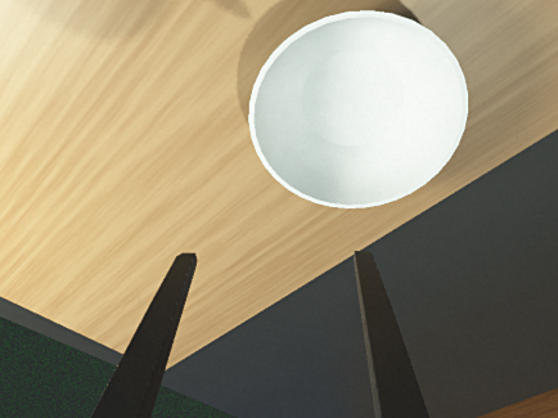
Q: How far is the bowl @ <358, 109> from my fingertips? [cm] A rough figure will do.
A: approx. 17 centimeters
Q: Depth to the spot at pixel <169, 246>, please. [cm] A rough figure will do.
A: approx. 35 centimeters
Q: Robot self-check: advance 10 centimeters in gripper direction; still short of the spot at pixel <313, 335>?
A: yes
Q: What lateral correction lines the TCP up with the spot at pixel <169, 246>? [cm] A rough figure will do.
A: left by 11 centimeters
